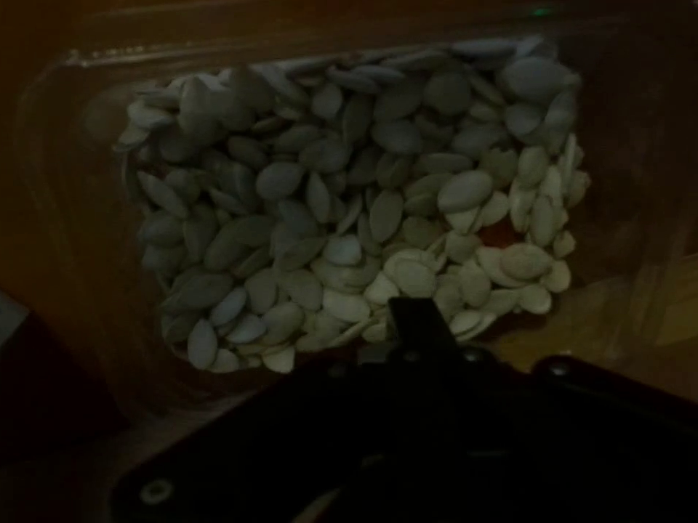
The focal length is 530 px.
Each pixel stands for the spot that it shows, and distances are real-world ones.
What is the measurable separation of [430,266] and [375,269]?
0.02m

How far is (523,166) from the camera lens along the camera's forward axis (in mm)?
184

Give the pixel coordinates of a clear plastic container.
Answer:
[142,53]

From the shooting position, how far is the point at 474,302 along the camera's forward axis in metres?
0.20

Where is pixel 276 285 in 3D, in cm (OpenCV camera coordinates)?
(-2.7, 0.9, 19.4)

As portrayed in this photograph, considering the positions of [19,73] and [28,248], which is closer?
[19,73]

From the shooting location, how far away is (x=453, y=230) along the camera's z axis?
193 mm

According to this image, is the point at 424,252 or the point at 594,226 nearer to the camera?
the point at 424,252

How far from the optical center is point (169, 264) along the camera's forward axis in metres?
0.18

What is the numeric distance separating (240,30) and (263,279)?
87 millimetres

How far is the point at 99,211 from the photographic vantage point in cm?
17.9

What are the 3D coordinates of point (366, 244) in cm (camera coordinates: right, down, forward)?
(0.6, -0.6, 19.2)

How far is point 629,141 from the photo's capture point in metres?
0.22

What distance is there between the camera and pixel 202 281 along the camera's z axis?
187mm

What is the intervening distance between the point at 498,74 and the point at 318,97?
57 millimetres

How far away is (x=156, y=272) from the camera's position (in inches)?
7.24

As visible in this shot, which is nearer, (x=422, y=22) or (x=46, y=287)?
(x=422, y=22)
